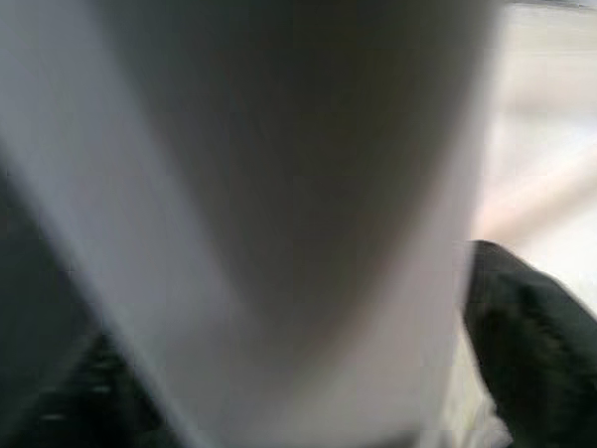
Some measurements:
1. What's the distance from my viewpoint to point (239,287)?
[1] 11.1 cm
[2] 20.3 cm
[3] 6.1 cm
[3] 6.1 cm
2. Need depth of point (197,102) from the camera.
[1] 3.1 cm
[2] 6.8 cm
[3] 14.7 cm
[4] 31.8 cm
[2] 6.8 cm
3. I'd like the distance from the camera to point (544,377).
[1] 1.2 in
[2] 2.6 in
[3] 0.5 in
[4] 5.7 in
[2] 2.6 in
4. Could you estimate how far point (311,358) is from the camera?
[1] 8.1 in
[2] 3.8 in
[2] 3.8 in
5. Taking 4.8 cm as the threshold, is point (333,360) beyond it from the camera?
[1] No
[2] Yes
[2] Yes
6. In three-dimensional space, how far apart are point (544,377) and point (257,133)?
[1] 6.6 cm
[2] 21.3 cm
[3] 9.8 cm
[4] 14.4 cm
[1] 6.6 cm
